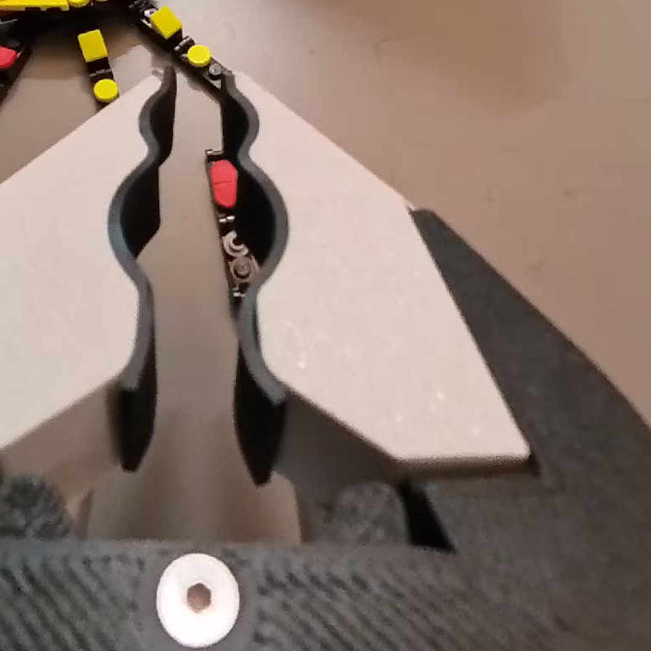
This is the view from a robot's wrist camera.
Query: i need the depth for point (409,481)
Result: 0.071m.
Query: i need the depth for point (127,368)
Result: 0.073m.
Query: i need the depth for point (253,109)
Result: 0.111m.
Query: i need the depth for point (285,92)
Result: 0.222m.
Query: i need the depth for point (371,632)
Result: 0.058m.
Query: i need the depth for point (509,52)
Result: 0.241m.
